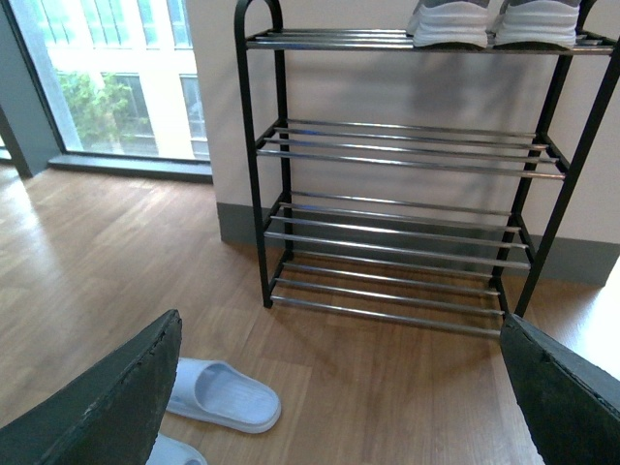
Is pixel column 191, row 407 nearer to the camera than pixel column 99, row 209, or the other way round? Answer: pixel column 191, row 407
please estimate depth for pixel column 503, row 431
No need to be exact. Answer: approximately 612 mm
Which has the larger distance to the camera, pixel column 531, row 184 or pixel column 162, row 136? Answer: pixel column 162, row 136
